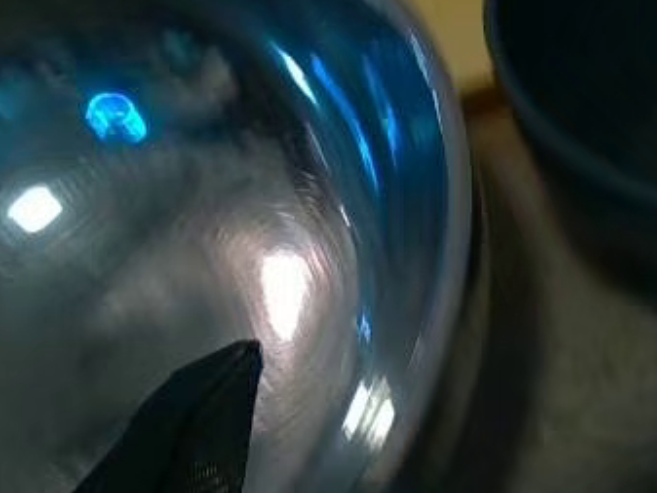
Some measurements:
Camera distance of the spot at pixel (12, 281)?
0.203 m

Tell me the distance between the spot at pixel (326, 336) and the spot at pixel (59, 133).
0.094 m

distance from camera to the spot at pixel (408, 445)?
0.108 m

In this picture, how far from the camera is the spot at pixel (59, 133)?
0.209 m

Please report the distance between the lens and the spot at pixel (221, 439).
0.091 m

So is the spot at pixel (229, 408) further from the camera than 0.06 m, would you say? True or false?
True

The spot at pixel (422, 34) is how far from the camera?
0.145 m

Depth estimate for the spot at pixel (326, 336), please.
0.162 m

